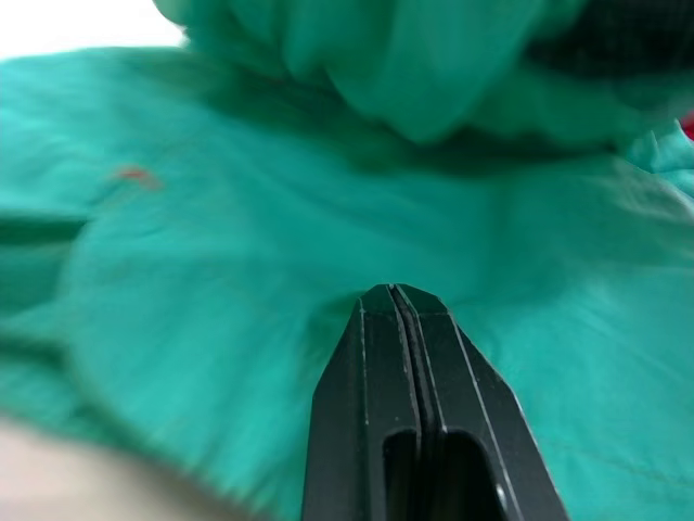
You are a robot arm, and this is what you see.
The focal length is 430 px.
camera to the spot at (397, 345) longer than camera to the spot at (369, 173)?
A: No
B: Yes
A
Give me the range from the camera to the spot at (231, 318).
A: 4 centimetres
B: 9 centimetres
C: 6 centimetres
B
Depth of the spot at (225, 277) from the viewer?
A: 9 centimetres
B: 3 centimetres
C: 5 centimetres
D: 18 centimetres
A
